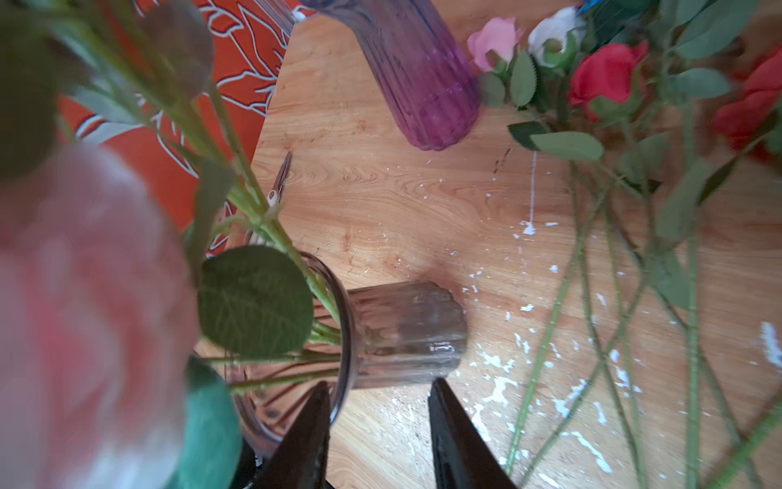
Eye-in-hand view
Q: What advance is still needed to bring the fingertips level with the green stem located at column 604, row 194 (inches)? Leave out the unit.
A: 7
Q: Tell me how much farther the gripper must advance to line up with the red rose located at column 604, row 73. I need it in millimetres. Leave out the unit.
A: 198
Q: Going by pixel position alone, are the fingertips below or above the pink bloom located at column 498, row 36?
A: below
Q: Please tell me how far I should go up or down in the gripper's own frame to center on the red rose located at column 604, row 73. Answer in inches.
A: 4 up
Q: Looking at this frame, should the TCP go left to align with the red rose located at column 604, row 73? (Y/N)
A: N
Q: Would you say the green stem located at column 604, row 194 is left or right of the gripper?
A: right
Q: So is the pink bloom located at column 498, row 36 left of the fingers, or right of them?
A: right
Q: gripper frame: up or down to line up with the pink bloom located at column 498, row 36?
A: up
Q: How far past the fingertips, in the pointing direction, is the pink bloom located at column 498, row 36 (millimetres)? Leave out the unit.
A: 308
